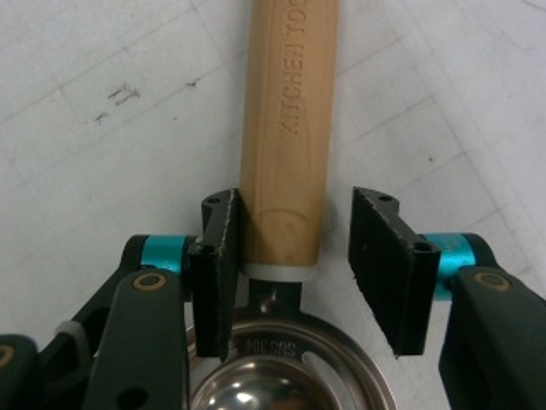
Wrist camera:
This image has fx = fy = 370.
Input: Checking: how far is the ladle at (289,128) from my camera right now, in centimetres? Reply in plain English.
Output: From where the picture was taken, the ladle at (289,128) is about 9.4 centimetres away.
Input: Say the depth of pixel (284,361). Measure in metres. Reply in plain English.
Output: Seen from the camera, pixel (284,361) lies at a depth of 0.086 metres.
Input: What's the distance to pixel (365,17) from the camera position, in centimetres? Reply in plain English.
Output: From the viewpoint of this photo, pixel (365,17) is 10.9 centimetres away.
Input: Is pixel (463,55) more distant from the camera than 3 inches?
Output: yes
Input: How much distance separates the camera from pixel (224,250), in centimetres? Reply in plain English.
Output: Relative to the camera, pixel (224,250) sits at a depth of 6.7 centimetres.
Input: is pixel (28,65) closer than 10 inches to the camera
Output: yes
